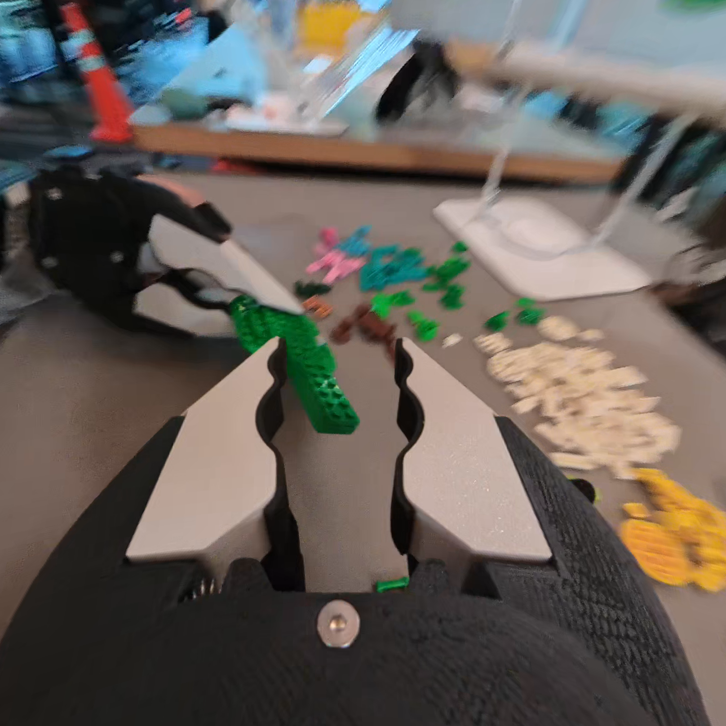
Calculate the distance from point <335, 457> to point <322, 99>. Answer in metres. 0.59 m.
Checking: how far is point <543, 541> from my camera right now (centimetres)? 7 cm.
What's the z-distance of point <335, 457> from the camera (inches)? 9 in.
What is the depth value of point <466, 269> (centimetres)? 40 cm.
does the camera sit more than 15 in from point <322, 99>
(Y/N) Y.
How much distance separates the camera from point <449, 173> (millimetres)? 586 mm.
